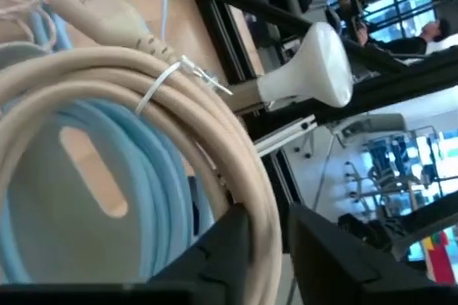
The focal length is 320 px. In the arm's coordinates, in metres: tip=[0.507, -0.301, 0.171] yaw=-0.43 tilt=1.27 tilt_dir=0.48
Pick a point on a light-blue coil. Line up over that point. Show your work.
Light-blue coil: at (148, 184)
Where the gripper would land: (160, 230)
Offset right in the image ≈ -0.008 m
Offset up in the image ≈ 0.017 m
Image right, in the arm's axes = (cos(yaw), sin(yaw)) = (cos(-0.43), sin(-0.43)) = (0.909, -0.417)
Image up, in the arm's axes = (-sin(yaw), cos(yaw)) = (0.417, 0.909)
Move = offset right × image right + offset up × image up = -0.008 × (0.909, -0.417) + 0.017 × (0.417, 0.909) = (0.000, 0.019) m
New position = tip + move = (0.507, -0.301) + (0.000, 0.019) = (0.507, -0.282) m
Distance to move = √(0.000² + 0.019²) = 0.019 m
Lined up already (within 0.02 m)? 0.019 < 0.02, so yes
